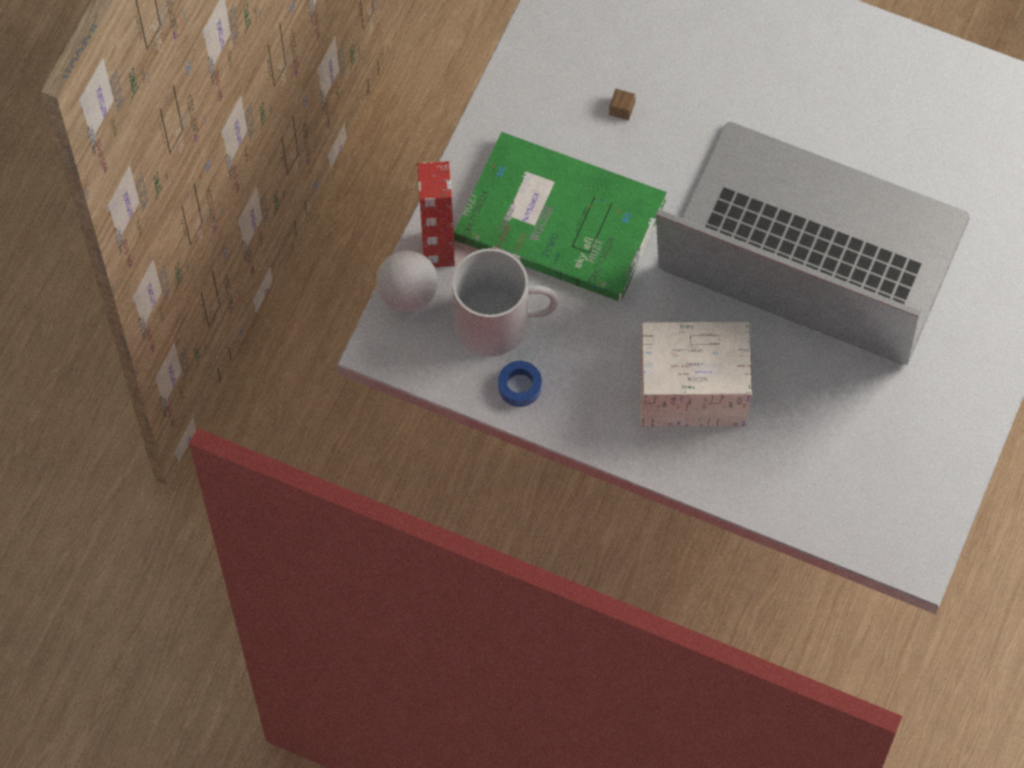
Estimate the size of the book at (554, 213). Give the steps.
Physical size ≈ 22.5 cm
Edge pixels: (476, 184), (644, 247)
Size in pixels = √((644 - 476)² + (247 - 184)²) = 179 px
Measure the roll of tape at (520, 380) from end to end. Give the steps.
Physical size ≈ 5.7 cm
Edge pixels: (520, 361), (520, 406)
Size in pixels = 406 - 361 = 45 px
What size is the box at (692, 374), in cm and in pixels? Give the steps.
Physical size ≈ 13.1 cm
Edge pixels: (639, 374), (750, 374)
Size in pixels = 750 - 639 = 111 px
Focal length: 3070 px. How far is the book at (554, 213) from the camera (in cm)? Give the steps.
Distance = focal length · physical size / size in pixels = 3070 · 22.5 / 179 = 385.9 cm
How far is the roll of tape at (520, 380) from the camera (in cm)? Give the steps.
Distance = focal length · physical size / size in pixels = 3070 · 5.7 / 45 = 388.9 cm
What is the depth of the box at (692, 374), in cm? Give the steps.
Distance = focal length · physical size / size in pixels = 3070 · 13.1 / 111 = 362.3 cm
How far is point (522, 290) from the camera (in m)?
3.71
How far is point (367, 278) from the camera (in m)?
4.54
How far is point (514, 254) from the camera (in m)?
3.77
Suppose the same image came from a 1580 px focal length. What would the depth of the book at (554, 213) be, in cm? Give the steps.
Distance = focal length · physical size / size in pixels = 1580 · 22.5 / 179 = 198.6 cm
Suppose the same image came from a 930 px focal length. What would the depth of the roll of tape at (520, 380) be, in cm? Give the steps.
Distance = focal length · physical size / size in pixels = 930 · 5.7 / 45 = 117.8 cm
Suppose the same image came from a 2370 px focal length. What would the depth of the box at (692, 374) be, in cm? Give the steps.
Distance = focal length · physical size / size in pixels = 2370 · 13.1 / 111 = 279.7 cm
